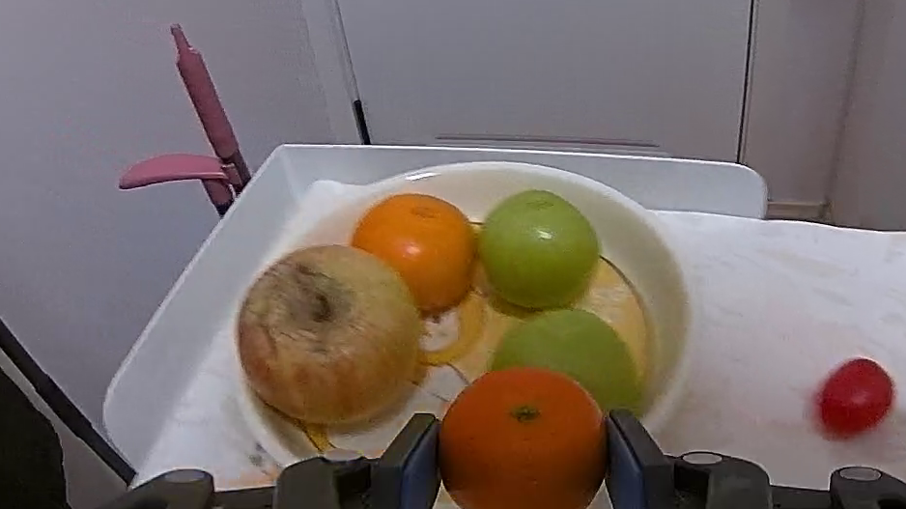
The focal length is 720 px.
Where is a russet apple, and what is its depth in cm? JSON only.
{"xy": [327, 334], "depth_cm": 25.4}
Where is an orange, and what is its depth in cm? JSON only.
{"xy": [416, 248], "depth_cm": 31.0}
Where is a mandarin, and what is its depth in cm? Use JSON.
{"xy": [523, 449], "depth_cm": 13.1}
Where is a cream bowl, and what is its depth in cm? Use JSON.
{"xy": [665, 264], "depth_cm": 31.8}
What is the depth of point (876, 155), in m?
1.048
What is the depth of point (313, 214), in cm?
39.5
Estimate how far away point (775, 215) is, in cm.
142.5
